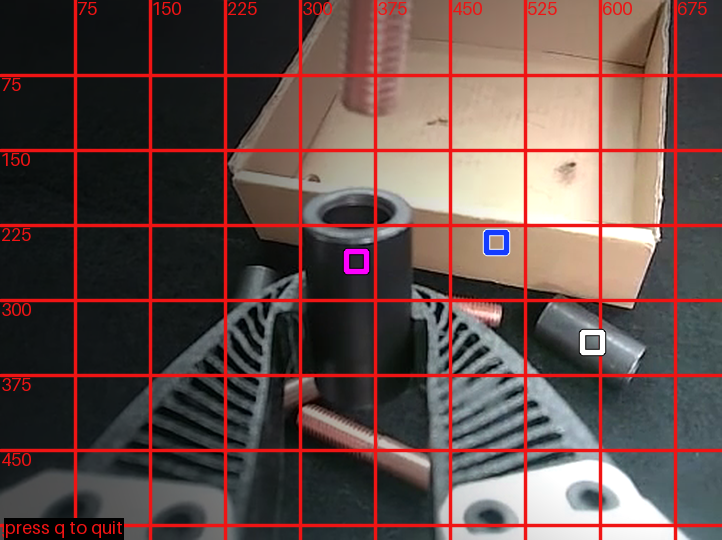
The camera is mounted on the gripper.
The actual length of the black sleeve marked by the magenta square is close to 4 cm.
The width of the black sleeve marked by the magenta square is 2 cm.
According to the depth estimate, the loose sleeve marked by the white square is 24 cm from the camera.
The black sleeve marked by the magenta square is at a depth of 11 cm.
